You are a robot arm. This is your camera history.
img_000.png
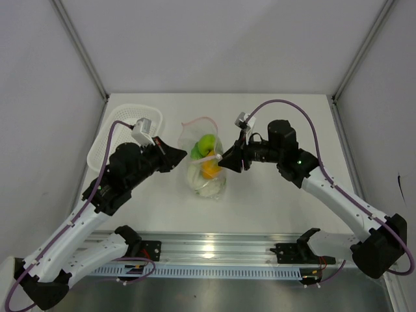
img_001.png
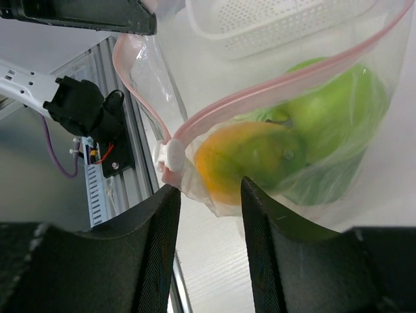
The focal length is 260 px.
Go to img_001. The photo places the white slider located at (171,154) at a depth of 13 cm.
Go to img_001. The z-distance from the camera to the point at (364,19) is 44 cm.
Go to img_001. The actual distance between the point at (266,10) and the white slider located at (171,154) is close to 52 cm.
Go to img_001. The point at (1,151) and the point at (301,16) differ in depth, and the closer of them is the point at (301,16).
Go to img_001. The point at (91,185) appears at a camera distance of 52 cm.
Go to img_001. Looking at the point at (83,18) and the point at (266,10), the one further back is the point at (266,10).
